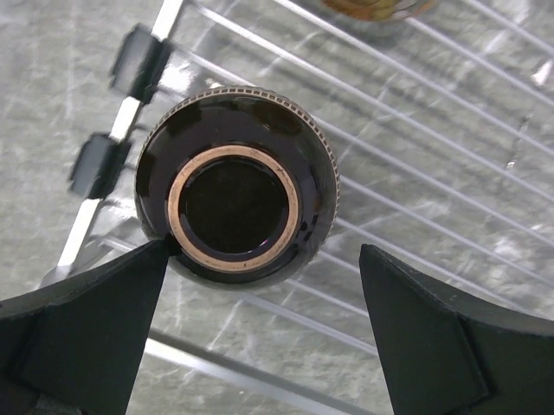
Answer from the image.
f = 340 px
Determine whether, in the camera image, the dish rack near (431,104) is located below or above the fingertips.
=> Above
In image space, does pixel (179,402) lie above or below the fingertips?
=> Below
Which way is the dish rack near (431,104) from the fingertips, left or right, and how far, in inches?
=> Right 4.5in
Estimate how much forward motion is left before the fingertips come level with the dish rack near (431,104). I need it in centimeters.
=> 12.7cm
